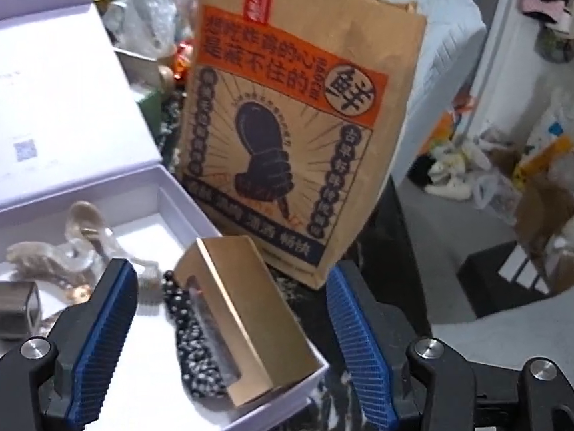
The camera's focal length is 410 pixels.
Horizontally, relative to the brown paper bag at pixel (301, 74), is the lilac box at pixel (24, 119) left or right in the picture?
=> left
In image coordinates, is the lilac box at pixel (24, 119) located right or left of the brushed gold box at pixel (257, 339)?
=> left
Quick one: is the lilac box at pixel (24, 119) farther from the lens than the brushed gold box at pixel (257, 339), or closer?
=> farther
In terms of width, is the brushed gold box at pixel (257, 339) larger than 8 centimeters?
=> No
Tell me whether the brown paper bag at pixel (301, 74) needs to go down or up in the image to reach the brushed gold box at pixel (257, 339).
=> down
